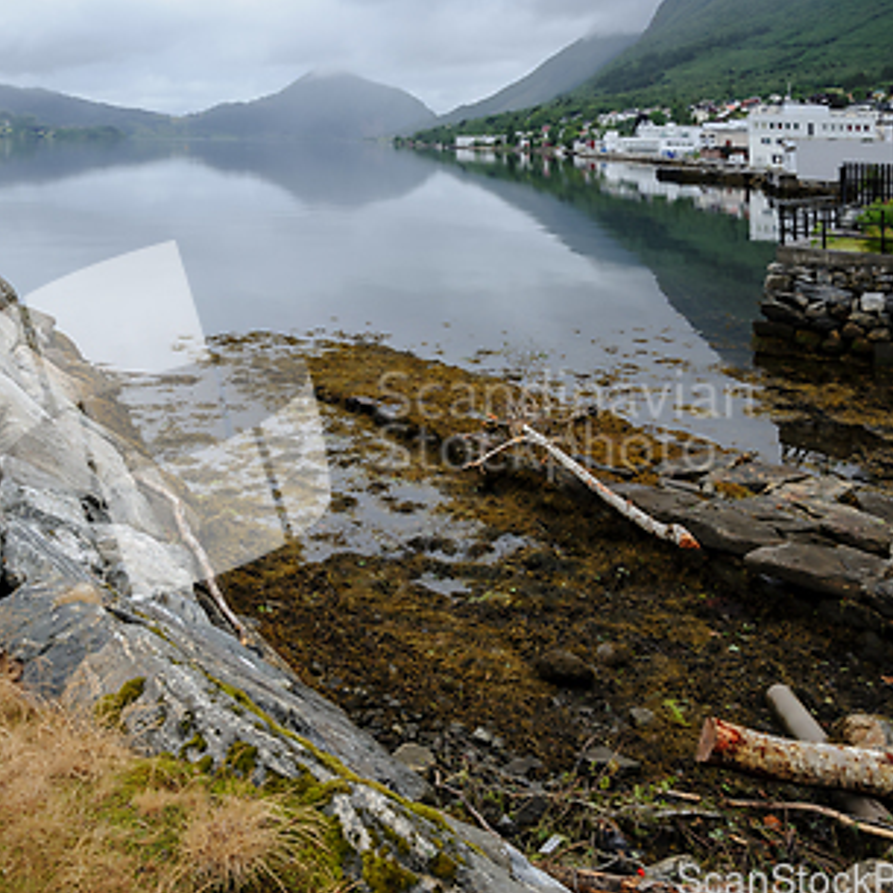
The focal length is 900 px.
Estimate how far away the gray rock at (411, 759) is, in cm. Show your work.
Edges: (399, 745), (432, 769)
Actual span ≈ 32.0 cm
Span in the image = √((432 - 399)² + (769 - 745)²) = 41 px
Distance from the camera = focal length · actual span / span in the image = 900 · 32.0 / 41 = 702.4 cm
